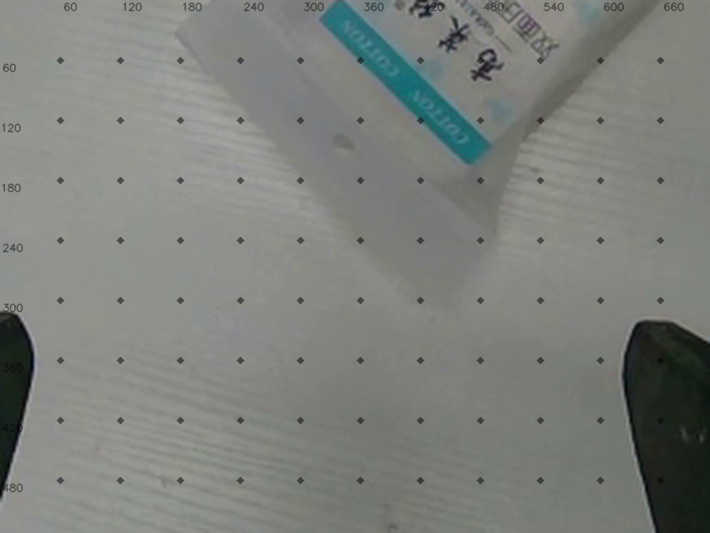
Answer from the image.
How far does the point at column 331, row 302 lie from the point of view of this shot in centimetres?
about 32.8 cm
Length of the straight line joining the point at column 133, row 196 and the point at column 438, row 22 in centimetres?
about 11.4 cm
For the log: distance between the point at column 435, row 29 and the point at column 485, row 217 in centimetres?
about 6.0 cm
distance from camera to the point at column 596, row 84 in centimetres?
about 32.3 cm
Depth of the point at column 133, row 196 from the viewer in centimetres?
about 32.8 cm
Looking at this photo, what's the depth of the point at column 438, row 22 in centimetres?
about 28.3 cm
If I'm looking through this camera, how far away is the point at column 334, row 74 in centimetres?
about 29.6 cm
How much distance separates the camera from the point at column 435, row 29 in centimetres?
about 28.3 cm
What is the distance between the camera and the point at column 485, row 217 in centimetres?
about 30.9 cm
